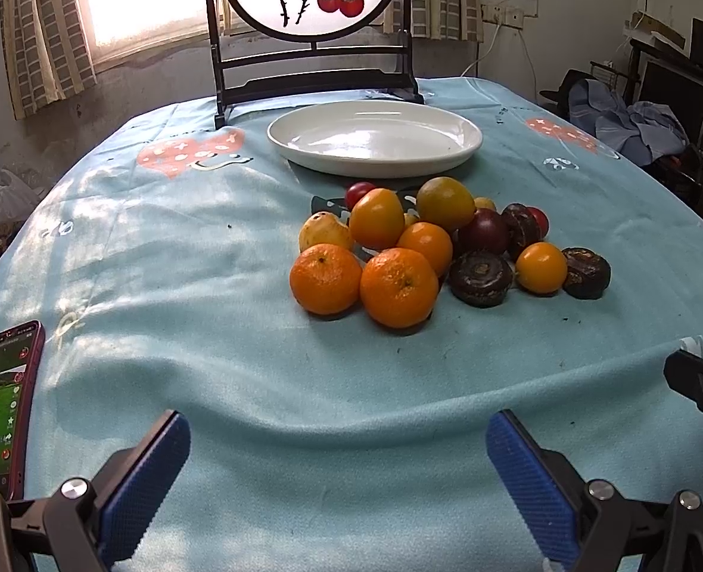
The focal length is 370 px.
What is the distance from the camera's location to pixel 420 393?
0.594 feet

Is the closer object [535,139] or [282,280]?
[282,280]

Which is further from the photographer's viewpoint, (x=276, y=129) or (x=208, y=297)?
(x=276, y=129)

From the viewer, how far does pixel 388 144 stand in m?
0.43

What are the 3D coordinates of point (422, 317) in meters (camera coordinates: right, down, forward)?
(0.040, 0.017, 0.204)

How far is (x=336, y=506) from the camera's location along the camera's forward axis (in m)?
0.14

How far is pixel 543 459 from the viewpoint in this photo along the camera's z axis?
0.08 metres

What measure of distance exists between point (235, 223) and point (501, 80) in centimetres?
135.6

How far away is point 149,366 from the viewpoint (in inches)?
7.07

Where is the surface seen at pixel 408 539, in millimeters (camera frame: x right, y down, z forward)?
(23, 98, 117)

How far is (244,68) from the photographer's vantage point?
1.04m

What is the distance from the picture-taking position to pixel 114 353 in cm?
18.8

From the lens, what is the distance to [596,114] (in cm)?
95.4

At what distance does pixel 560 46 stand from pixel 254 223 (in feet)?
5.19

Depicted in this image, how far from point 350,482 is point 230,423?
2.39 inches

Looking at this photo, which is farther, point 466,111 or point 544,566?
point 466,111

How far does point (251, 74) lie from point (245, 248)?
3.521 feet
